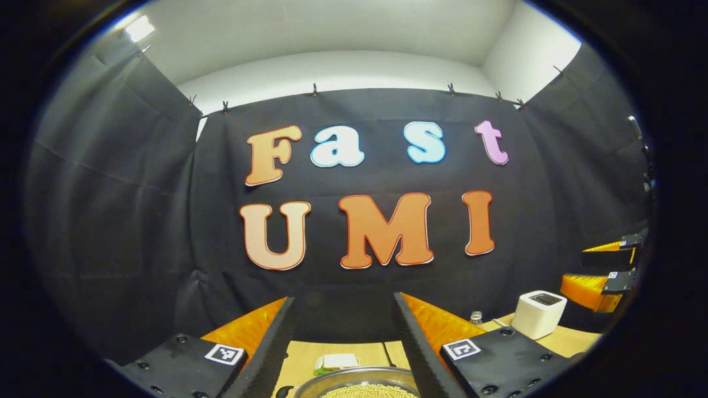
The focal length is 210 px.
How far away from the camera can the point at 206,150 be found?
844 mm

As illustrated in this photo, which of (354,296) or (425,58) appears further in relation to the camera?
(425,58)

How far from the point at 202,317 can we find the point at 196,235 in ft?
1.537

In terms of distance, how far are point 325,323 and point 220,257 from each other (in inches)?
22.00

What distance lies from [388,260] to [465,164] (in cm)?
55.6

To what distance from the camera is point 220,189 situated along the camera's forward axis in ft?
2.672

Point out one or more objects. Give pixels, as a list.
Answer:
- white box (539, 313)

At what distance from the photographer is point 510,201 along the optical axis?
2.436 ft

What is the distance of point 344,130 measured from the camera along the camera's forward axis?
841 mm

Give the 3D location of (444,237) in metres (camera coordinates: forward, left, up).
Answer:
(0.744, -0.351, -0.166)

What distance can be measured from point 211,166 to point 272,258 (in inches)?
23.04

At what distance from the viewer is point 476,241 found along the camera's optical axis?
720 millimetres

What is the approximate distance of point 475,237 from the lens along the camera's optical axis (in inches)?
28.57

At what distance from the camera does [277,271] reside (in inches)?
29.28

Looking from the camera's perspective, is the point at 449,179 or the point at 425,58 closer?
the point at 449,179

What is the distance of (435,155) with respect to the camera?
2.705ft

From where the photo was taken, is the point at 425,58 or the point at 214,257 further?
the point at 425,58

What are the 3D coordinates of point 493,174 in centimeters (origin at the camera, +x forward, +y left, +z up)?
(78.8, -62.8, 12.7)
